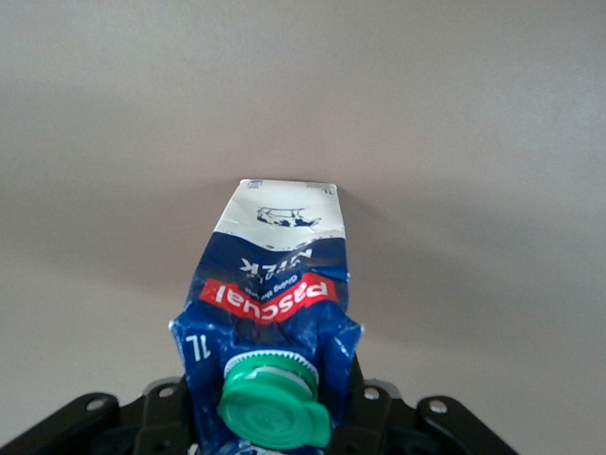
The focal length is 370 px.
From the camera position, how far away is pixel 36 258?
31.8 centimetres

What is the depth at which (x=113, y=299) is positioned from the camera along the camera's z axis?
329 millimetres

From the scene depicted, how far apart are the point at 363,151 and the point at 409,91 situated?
5.4 cm

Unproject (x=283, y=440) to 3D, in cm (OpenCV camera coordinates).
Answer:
(-0.7, 6.8, 11.8)

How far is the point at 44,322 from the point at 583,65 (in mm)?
493

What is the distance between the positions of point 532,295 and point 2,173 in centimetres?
45.6

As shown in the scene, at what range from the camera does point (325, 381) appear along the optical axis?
0.124m

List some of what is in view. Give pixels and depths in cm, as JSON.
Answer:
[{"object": "carton", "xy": [275, 313], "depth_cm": 13.6}]

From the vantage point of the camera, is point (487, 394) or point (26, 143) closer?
point (26, 143)

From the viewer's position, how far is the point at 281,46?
0.852 ft

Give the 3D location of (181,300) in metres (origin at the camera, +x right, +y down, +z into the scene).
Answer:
(-0.111, 0.063, 0.327)

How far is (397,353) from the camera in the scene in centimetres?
33.8

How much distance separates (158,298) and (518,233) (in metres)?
0.313

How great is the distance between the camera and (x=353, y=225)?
30.0 cm

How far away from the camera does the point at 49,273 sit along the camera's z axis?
322mm

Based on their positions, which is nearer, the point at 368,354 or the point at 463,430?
the point at 463,430

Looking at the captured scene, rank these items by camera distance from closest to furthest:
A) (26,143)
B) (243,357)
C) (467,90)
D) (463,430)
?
(463,430)
(243,357)
(467,90)
(26,143)

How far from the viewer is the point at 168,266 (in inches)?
12.47
